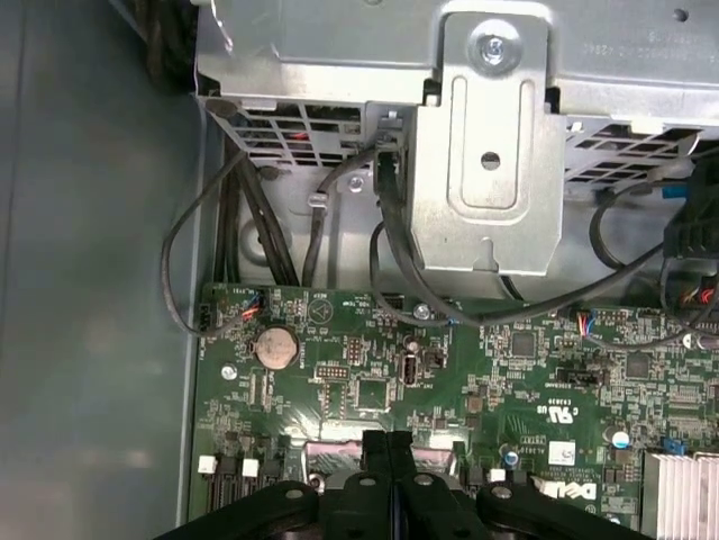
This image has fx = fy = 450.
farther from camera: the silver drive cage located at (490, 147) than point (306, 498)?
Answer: yes
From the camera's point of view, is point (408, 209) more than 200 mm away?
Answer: no
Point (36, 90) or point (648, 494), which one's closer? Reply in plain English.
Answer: Going with point (36, 90).
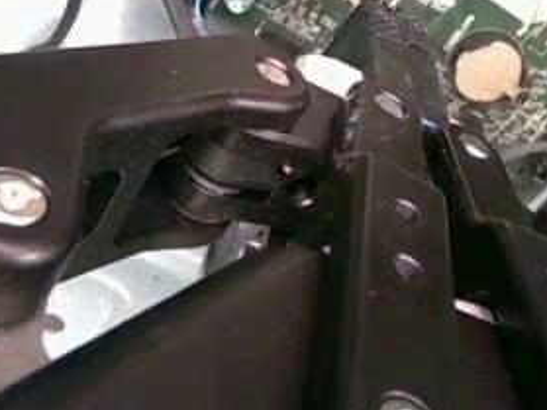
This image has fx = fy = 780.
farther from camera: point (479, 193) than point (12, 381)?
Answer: yes
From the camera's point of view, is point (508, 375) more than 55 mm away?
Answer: yes
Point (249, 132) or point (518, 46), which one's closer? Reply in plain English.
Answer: Going with point (249, 132).
